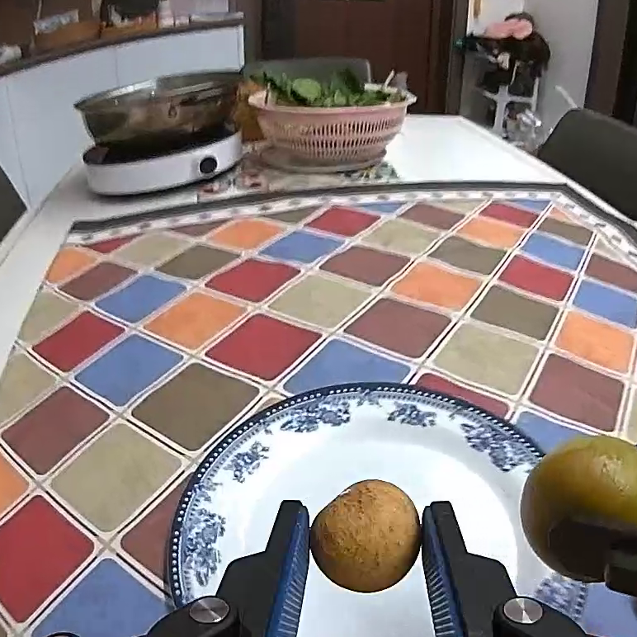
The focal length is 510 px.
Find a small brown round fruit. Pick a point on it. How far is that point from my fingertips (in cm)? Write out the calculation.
Where the fingertips would meet: at (364, 520), depth ≈ 13.1 cm
Small brown round fruit: at (368, 532), depth ≈ 11.1 cm
Ahead = object depth - fingertip depth = 11.1 - 13.1 = -2.0 cm
Right of the fingertips ≈ 0.1 cm
Down from the fingertips ≈ -0.2 cm
Straight-line distance = sqrt(ahead^2 + right^2 + down^2) = sqrt((-2.0)^2 + 0.1^2 + (-0.2)^2) = 2.0 cm
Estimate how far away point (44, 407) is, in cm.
32.3
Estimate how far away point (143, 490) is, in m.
0.277
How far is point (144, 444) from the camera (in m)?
0.303
